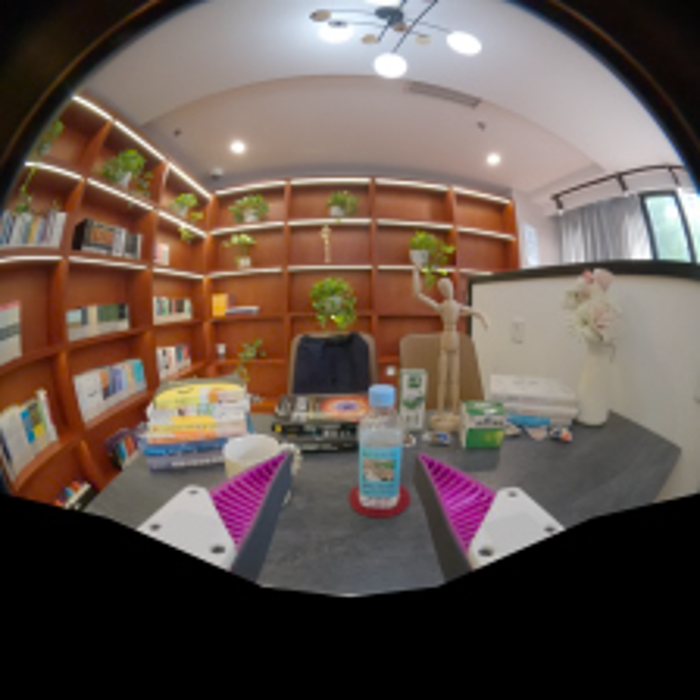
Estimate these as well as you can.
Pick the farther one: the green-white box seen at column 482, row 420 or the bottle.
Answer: The green-white box.
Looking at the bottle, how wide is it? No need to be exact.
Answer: Roughly 5 cm.
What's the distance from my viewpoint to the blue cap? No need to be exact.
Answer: Roughly 30 cm.
